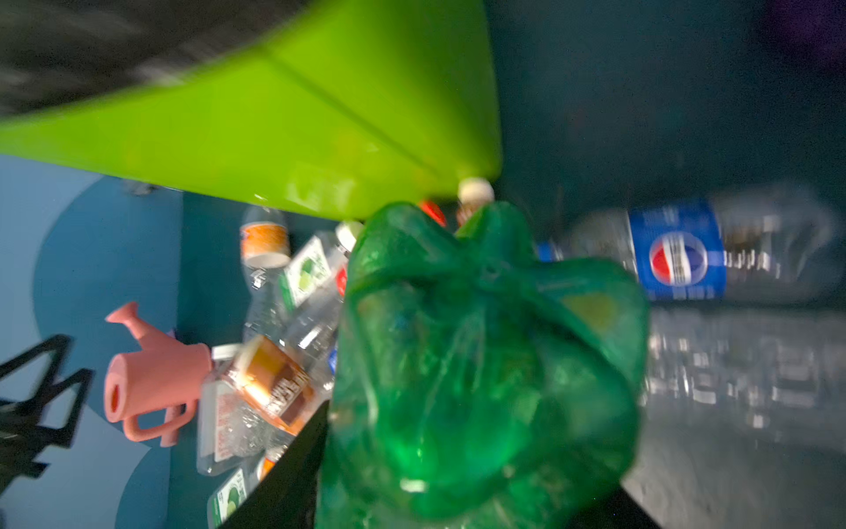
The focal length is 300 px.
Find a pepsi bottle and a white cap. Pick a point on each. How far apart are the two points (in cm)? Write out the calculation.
Pepsi bottle: pixel (750, 247), depth ≈ 16.1 cm
White cap: pixel (474, 188), depth ≈ 28.0 cm
Offset across the image ≈ 14.0 cm
Depth offset = 28.0 - 16.1 = 11.9 cm
Total distance = √(offset across the image² + depth offset²) = √(14.0² + 11.9²) = 18.4 cm
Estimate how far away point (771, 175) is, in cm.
19.9
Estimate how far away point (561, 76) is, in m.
0.282
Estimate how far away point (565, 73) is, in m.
0.280
